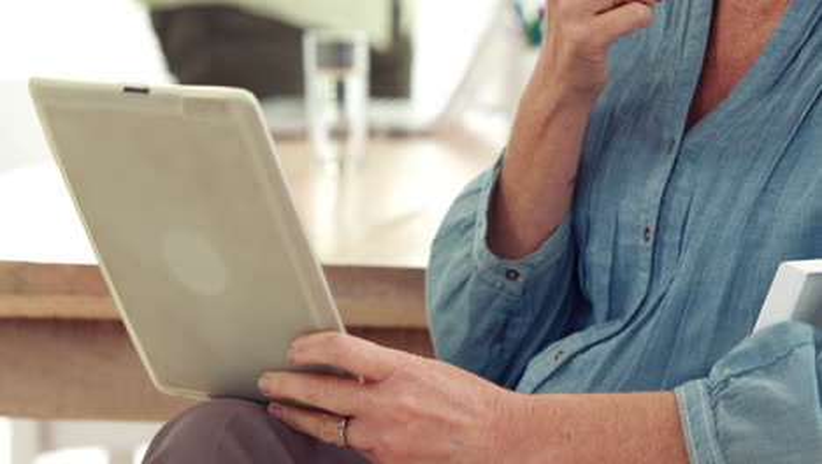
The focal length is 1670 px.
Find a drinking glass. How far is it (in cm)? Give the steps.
Position in the image: (338, 95)
Edges: (334, 30), (339, 169)
Size in pixels = sqrt((339 - 334)**2 + (169 - 30)**2) = 139 px
Real size ~ 17.0 cm
Distance = focal length * real size / size in pixels = 1670 * 17.0 / 139 = 204.2 cm
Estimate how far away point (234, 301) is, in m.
1.064
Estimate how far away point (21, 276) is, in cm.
140.2
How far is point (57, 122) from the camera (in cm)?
102.4
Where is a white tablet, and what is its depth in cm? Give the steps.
Position in the image: (188, 227)
Edges: (108, 87), (262, 399)
Size in pixels = sqrt((262 - 108)**2 + (399 - 87)**2) = 348 px
Real size ~ 21.7 cm
Distance = focal length * real size / size in pixels = 1670 * 21.7 / 348 = 104.1 cm
